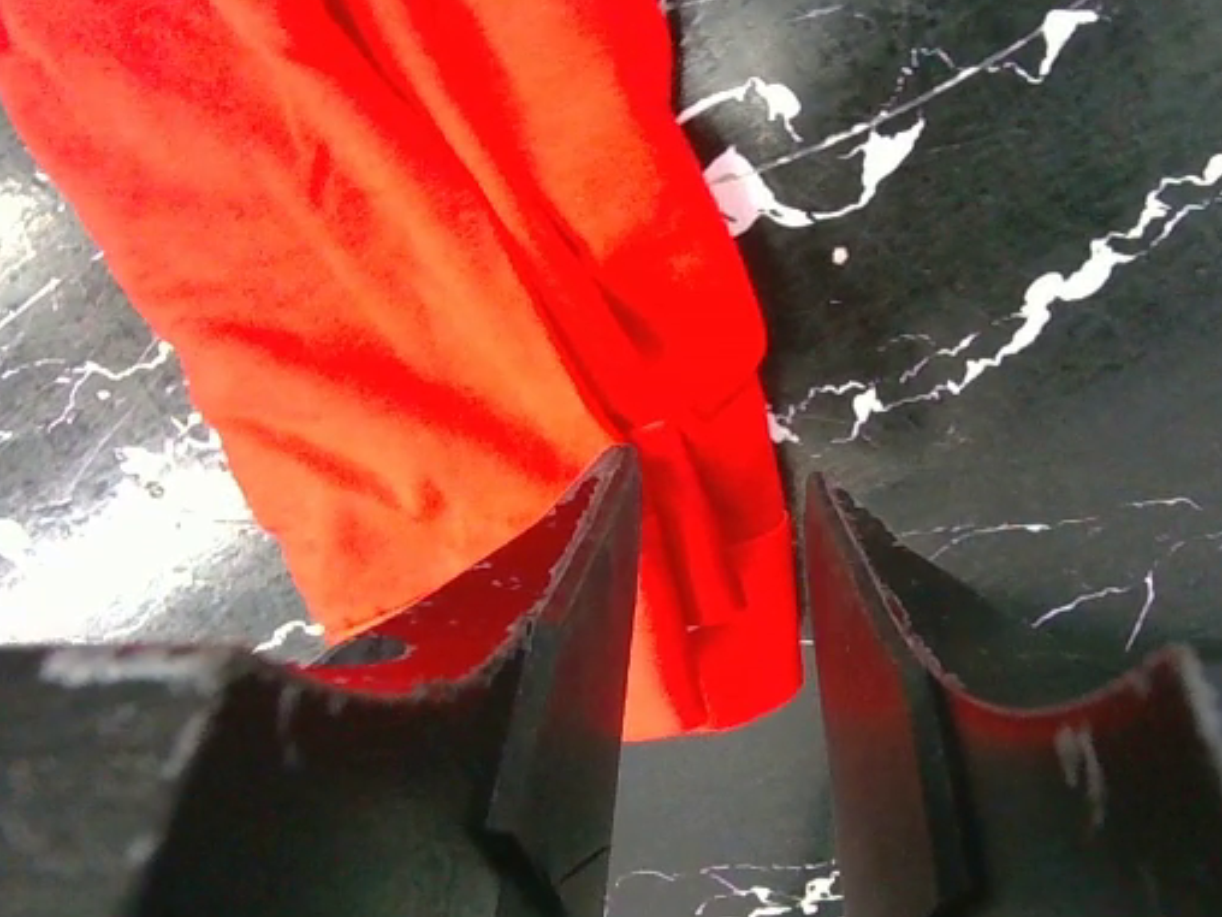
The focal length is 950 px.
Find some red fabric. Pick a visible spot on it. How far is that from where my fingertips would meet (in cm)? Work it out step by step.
Where the fingertips would meet: at (717, 489), depth ≈ 14.9 cm
Red fabric: at (321, 37), depth ≈ 13.9 cm
Ahead = object depth − fingertip depth = 13.9 − 14.9 = -1.0 cm
Right of the fingertips ≈ -5.9 cm
Down from the fingertips ≈ -6.8 cm
Total distance = √(ahead² + right² + down²) = √((-1.0)² + (-5.9)² + (-6.8)²) = 9.1 cm
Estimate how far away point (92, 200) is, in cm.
15.1
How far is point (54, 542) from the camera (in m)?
0.204
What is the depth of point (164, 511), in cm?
19.8
